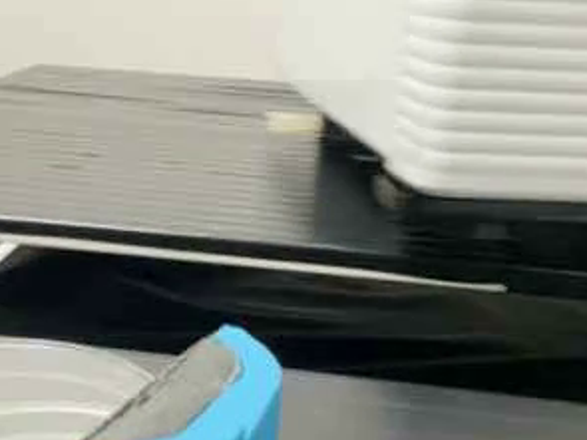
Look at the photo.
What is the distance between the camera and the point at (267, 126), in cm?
About 72.8 centimetres
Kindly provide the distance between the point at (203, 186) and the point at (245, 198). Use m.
About 0.032 metres
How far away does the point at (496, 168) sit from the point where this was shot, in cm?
About 33.7 centimetres
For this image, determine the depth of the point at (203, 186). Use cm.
About 51.8 centimetres
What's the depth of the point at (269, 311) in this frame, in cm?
About 77.2 centimetres
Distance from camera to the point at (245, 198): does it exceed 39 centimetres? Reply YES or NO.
YES
